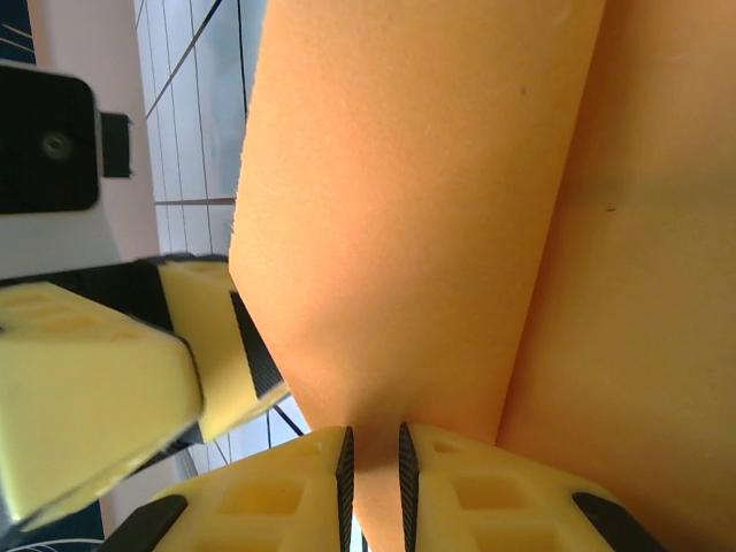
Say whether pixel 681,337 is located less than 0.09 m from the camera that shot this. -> Yes
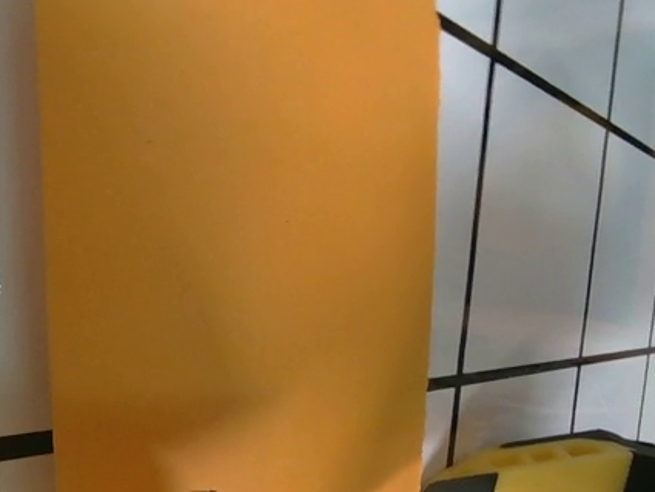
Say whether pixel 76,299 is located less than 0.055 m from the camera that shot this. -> No
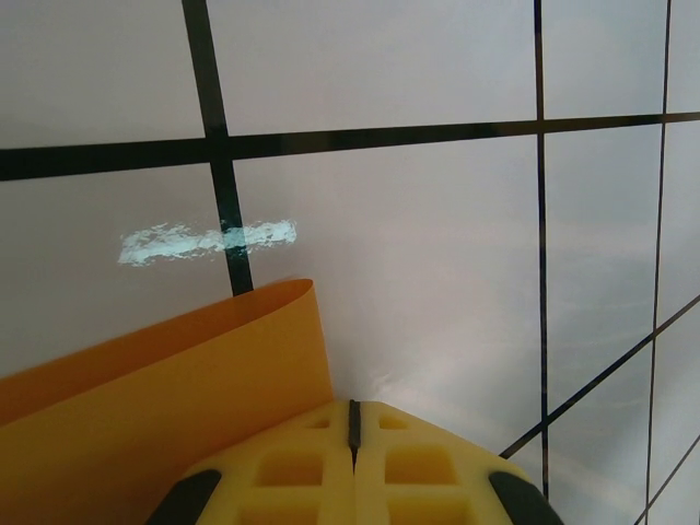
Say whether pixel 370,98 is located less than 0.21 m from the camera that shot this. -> Yes
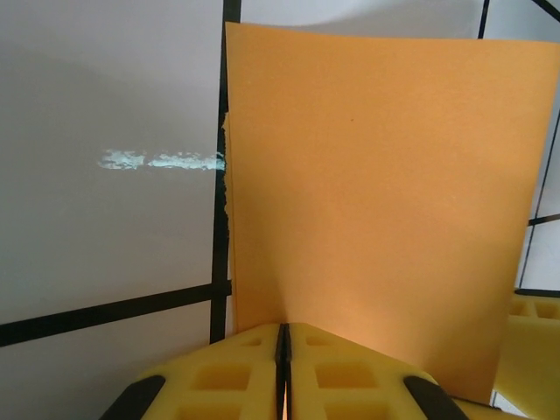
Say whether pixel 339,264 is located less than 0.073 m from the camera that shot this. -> No
